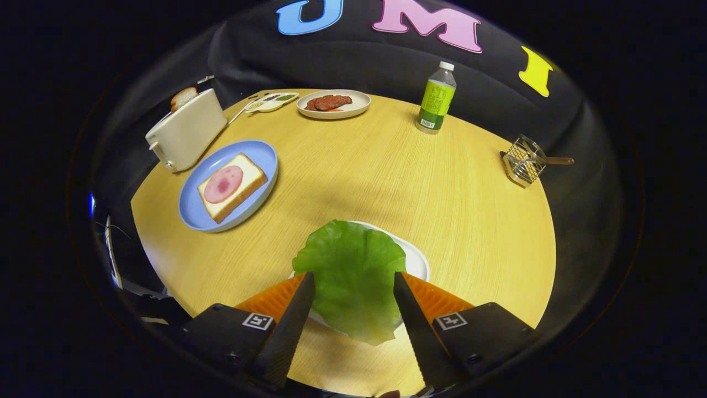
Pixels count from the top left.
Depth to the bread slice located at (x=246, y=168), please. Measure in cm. approx. 25.2cm
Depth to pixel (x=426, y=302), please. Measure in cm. approx. 9.3cm
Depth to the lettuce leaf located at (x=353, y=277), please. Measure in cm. approx. 15.5cm
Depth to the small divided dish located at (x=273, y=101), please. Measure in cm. approx. 44.8cm
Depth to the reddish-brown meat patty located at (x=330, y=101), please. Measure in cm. approx. 40.3cm
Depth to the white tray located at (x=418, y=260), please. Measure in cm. approx. 19.5cm
